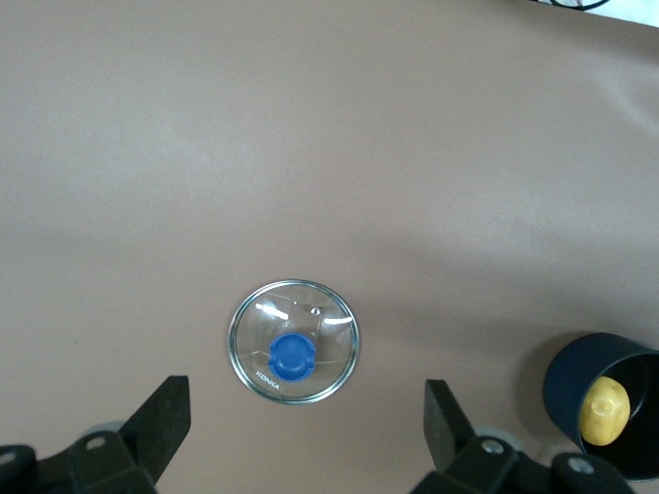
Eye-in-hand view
Question: Would the lid slide through a gap that the blue knob only barely fits through?
A) no
B) yes
Answer: A)

Question: If both were equally far from the lens, would the lid block more of the view behind it than the blue knob?
A) no
B) yes
Answer: B)

Question: If someone pokes the left side of the yellow potato from the camera's perspective, does it slide farther or closer with respect to the lid?
A) closer
B) farther
Answer: B)

Question: Which of the blue knob or the yellow potato does not have the other one to its left, from the camera's view?
A) the blue knob
B) the yellow potato
Answer: A)

Question: Using the usual image convention with the origin at the top-left corner, which has a smaller row index: the yellow potato or the lid?
A) the lid
B) the yellow potato
Answer: A)

